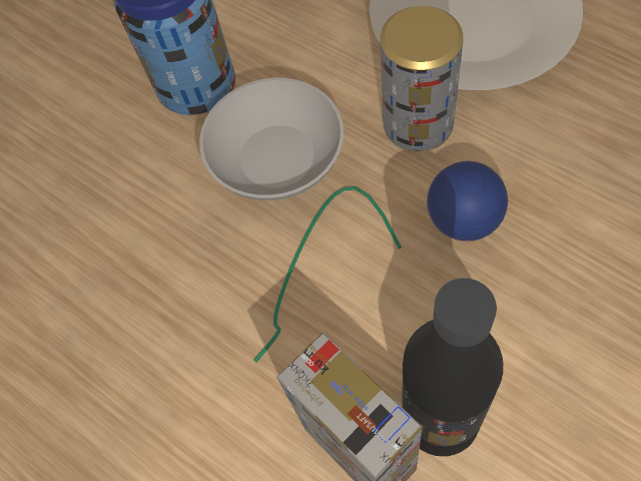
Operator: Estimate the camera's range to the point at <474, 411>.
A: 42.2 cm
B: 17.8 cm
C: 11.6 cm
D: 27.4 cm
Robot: A
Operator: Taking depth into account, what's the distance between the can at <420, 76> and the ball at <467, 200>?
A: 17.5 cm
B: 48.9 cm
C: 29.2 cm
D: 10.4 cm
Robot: D
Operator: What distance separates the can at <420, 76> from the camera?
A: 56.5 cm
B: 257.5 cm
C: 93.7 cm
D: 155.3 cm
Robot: A
